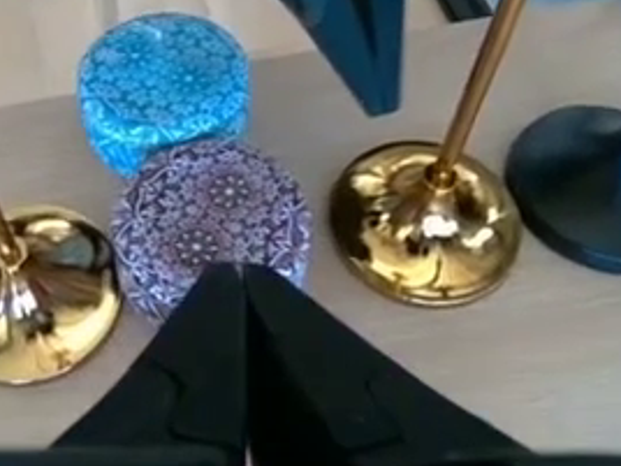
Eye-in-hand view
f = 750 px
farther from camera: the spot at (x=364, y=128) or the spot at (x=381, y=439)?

spot at (x=364, y=128)

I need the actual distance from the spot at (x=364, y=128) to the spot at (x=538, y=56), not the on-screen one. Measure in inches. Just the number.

3.3

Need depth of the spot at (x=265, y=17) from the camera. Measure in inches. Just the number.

20.9

